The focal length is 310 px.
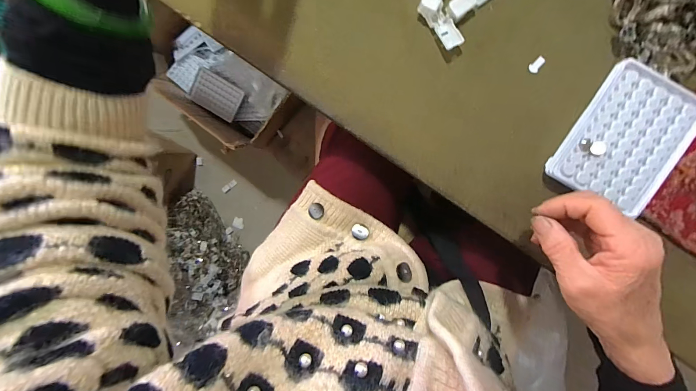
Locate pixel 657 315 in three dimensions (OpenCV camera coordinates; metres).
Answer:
(0.217, 0.085, 0.218)

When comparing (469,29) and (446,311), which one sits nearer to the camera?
(446,311)

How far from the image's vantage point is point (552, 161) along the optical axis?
0.320 meters

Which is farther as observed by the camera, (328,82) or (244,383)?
(328,82)

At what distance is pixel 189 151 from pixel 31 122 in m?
0.887

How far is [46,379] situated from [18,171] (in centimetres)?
13.3

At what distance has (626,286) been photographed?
0.213m

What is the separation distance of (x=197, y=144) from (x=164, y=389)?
1.049m

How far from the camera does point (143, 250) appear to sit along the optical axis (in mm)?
222

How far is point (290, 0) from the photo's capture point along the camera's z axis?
0.328 m

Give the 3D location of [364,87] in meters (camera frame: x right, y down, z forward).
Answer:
(0.018, -0.116, 0.334)

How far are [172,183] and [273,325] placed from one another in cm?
95.9

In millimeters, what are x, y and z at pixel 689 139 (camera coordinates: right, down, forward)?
(330, -54, 300)

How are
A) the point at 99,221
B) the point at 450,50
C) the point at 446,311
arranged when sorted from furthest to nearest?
the point at 450,50, the point at 446,311, the point at 99,221

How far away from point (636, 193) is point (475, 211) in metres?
0.151

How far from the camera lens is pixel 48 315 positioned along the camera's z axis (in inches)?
6.49

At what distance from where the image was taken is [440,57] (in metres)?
0.326

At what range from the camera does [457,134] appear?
0.335 metres

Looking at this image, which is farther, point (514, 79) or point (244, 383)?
point (514, 79)

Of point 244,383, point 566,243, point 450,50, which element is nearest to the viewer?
point 244,383

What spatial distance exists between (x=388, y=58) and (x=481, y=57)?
96 millimetres

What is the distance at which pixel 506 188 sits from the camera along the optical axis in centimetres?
33.8

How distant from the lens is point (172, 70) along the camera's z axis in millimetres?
836
